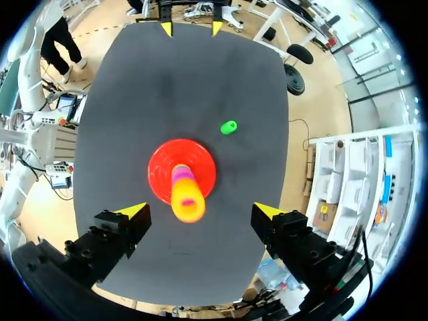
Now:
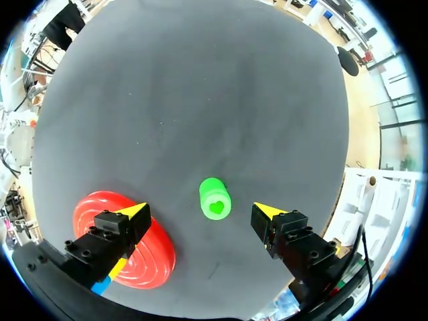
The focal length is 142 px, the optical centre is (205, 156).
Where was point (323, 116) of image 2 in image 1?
[270, 97]
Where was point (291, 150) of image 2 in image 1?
[255, 112]
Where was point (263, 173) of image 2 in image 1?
[246, 121]
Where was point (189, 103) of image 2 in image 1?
[213, 97]
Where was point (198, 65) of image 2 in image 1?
[213, 80]
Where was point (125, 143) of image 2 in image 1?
[186, 114]
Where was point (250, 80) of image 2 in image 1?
[235, 86]
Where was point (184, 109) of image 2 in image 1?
[211, 99]
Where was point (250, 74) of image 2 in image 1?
[234, 83]
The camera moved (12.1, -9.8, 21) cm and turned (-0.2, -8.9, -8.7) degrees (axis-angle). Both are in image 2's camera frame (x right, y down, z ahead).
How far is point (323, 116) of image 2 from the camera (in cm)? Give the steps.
Same point in image 1: (270, 97)
Lens distortion: too large to triangulate
Depth by eye: about 15.3 cm
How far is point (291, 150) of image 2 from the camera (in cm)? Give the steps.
Same point in image 1: (255, 112)
Lens distortion: too large to triangulate
Depth by eye: about 15.4 cm
